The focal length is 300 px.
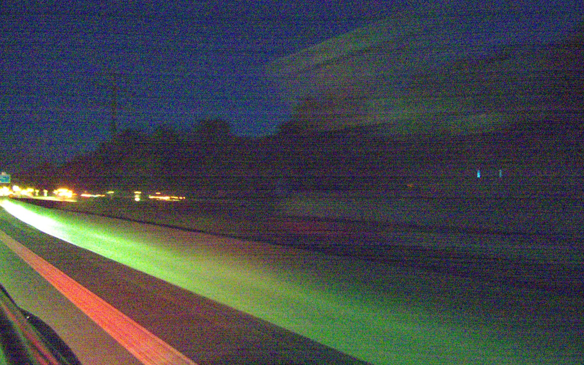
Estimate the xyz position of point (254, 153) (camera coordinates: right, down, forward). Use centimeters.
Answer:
(-451, -366, 4103)

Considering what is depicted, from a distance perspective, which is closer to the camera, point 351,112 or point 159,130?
point 351,112

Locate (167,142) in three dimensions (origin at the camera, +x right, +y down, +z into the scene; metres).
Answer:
(-23.46, -7.40, 59.41)

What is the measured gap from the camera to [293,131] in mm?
42013

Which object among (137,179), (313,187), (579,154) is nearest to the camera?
(579,154)

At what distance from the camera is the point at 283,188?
29462mm

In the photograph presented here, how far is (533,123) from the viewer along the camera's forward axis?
2169 cm

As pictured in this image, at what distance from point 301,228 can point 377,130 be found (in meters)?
19.4

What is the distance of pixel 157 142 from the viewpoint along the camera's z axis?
57577mm

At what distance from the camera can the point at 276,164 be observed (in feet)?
121

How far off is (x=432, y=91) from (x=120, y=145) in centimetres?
7748

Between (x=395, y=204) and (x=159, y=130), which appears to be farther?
(x=159, y=130)

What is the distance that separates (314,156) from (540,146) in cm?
1920

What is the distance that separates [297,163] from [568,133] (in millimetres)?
22300

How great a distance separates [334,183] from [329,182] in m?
0.68

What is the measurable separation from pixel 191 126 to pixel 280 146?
81.0ft

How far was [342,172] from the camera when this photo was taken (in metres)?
28.0

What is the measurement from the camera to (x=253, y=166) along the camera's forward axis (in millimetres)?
39910

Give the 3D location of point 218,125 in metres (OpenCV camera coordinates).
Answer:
(-11.60, -9.28, 51.34)

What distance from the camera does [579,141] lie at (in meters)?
18.6

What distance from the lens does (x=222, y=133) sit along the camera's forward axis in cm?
5085

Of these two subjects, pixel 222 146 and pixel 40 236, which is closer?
pixel 40 236

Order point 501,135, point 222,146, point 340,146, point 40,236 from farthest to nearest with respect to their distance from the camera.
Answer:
point 222,146, point 340,146, point 501,135, point 40,236
